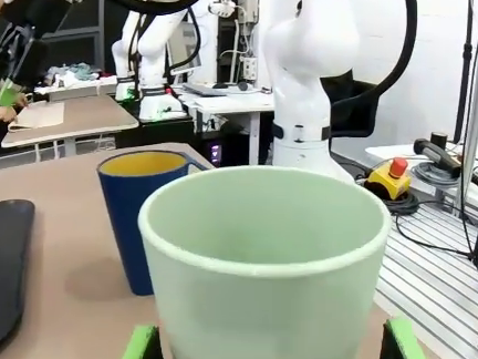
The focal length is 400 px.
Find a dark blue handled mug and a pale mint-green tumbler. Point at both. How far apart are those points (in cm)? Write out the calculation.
Dark blue handled mug: at (141, 180), depth ≈ 29.6 cm
Pale mint-green tumbler: at (266, 254), depth ≈ 18.5 cm
Gap in the image plane ≈ 10.8 cm
Depth gap = 29.6 - 18.5 = 11.1 cm
Distance = √(gap in the image plane² + depth gap²) = √(10.8² + 11.1²) = 15.5 cm
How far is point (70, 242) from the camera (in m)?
0.436
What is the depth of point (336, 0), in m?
0.639
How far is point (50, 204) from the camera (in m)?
0.532
